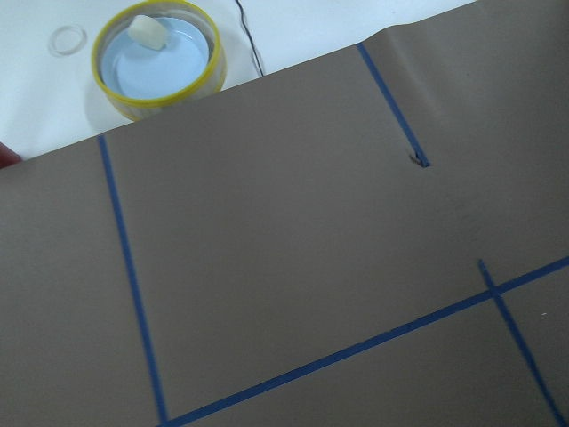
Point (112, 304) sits 20.0 inches from the camera.
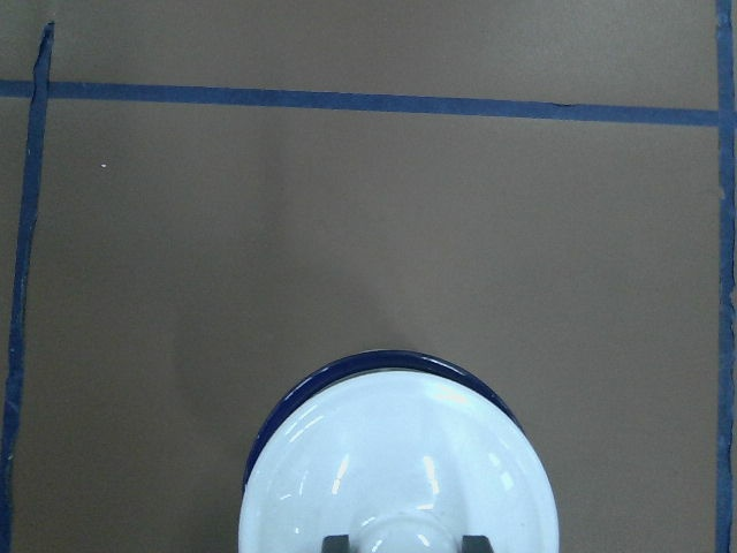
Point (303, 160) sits 12.1 inches from the camera.
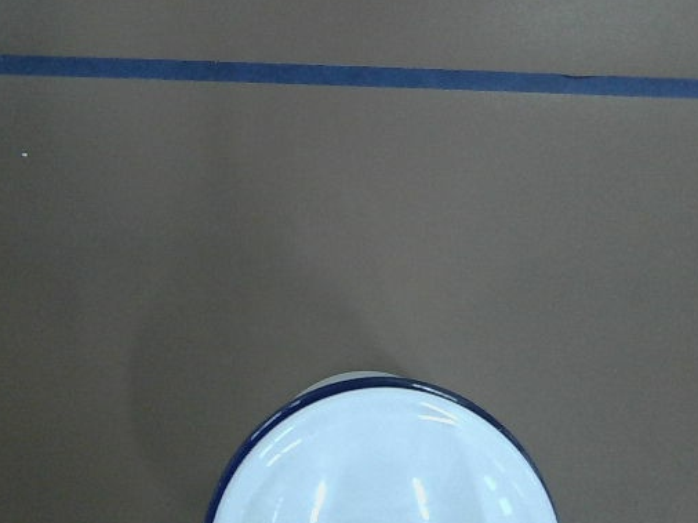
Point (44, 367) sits 11.6 inches from the camera.
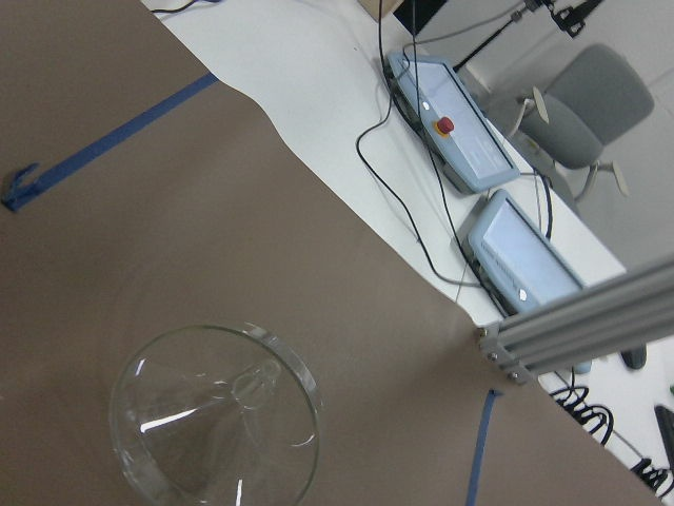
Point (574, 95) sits 72.9 inches from the camera.
